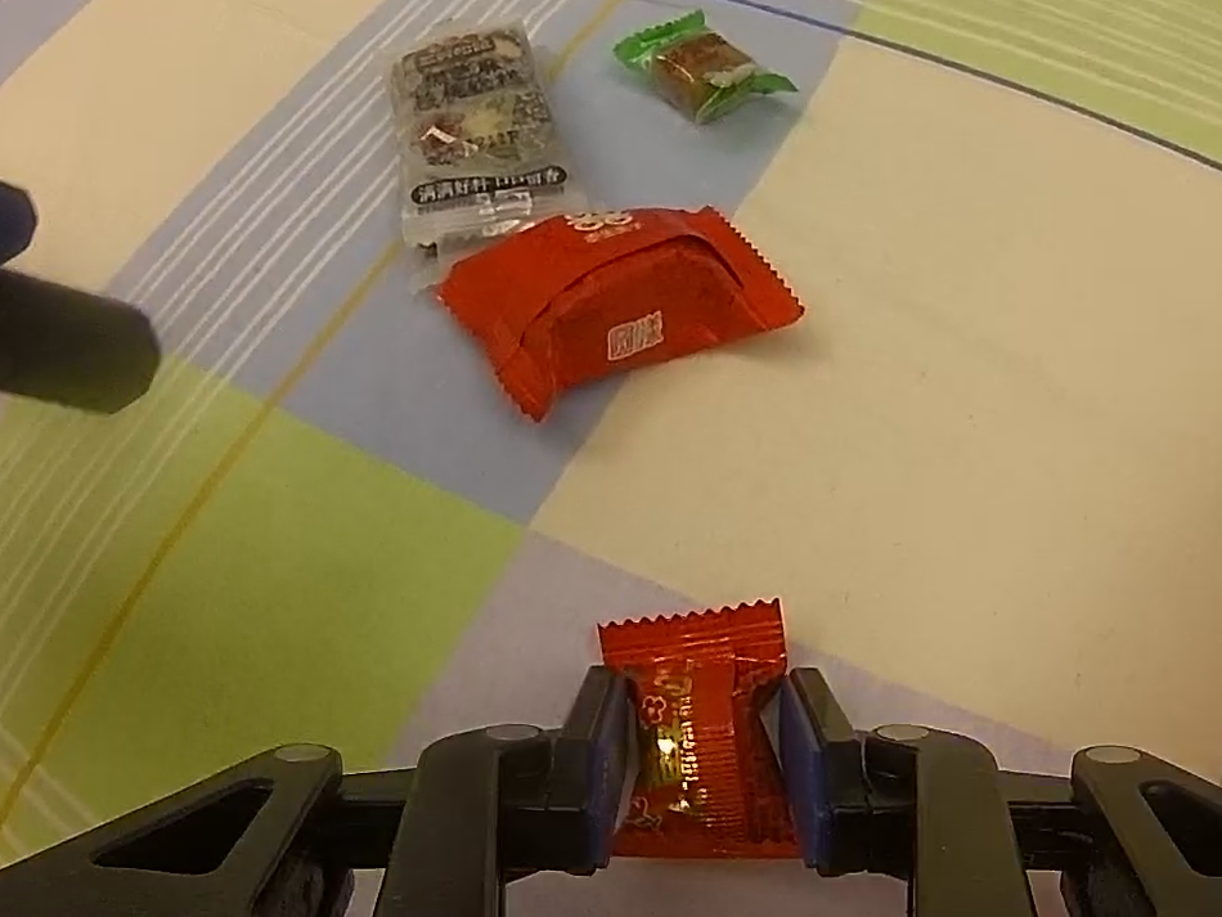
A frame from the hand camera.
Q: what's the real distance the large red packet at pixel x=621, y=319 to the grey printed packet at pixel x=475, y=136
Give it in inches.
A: 2.5
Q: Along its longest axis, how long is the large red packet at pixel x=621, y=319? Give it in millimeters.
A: 65
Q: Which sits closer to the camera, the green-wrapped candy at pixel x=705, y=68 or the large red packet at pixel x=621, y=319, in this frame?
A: large red packet
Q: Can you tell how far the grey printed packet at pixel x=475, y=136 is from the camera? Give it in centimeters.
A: 21.6
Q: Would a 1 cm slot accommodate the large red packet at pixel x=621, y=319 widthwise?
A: no
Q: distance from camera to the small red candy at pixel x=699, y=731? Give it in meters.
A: 0.140
